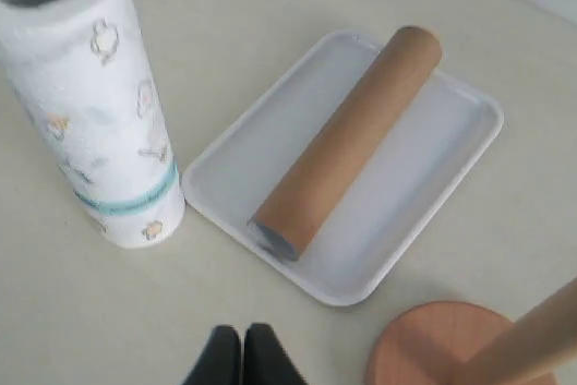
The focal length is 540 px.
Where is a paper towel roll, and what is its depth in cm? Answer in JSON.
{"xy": [64, 38], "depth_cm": 26.9}
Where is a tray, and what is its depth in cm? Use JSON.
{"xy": [447, 128], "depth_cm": 50.6}
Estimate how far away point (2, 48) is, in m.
0.28
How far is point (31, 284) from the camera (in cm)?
45.6
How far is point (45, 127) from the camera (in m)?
0.33
